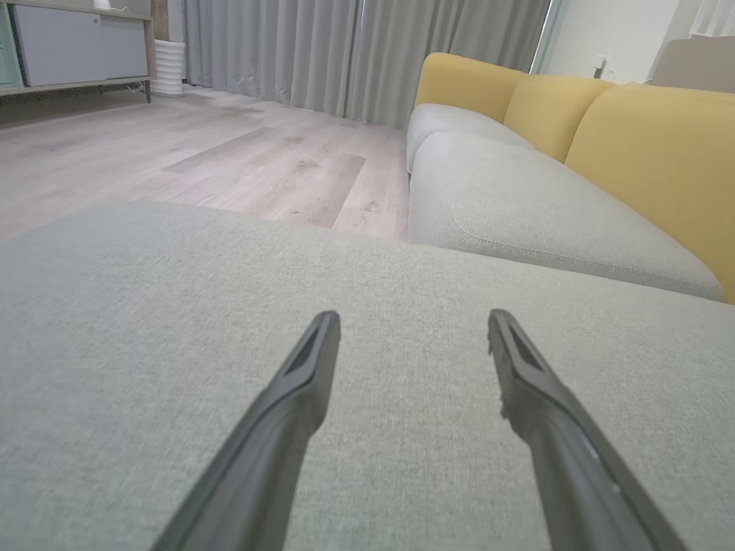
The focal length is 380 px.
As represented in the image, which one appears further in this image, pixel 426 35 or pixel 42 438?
pixel 426 35

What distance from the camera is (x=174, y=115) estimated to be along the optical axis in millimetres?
2431

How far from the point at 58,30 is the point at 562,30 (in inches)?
119.51

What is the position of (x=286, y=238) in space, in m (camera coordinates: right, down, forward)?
(-0.081, -0.038, 0.396)

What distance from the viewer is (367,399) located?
0.21 metres

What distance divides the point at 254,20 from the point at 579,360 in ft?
12.91

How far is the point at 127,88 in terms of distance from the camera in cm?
281.9

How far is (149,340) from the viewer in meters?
0.24

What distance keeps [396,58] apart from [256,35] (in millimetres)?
1208

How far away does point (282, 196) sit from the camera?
1.54 m

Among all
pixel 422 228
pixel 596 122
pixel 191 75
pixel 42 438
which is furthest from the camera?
pixel 191 75

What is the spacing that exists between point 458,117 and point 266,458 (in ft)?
7.05

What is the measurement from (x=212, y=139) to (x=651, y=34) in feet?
7.17

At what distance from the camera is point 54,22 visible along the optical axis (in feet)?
5.88

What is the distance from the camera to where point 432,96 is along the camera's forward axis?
8.606 ft

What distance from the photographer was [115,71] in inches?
89.06

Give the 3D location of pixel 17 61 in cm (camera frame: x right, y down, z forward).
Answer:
(-146.6, -89.8, 167.4)

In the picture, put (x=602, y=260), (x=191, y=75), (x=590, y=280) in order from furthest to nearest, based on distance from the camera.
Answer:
(x=191, y=75)
(x=602, y=260)
(x=590, y=280)

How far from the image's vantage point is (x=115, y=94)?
2.70m

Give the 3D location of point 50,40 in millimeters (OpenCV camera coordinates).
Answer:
(-1425, -1056, 1797)

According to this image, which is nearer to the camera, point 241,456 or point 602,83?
point 241,456

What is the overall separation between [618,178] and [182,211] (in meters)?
1.20

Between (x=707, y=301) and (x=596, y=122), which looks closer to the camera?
(x=707, y=301)
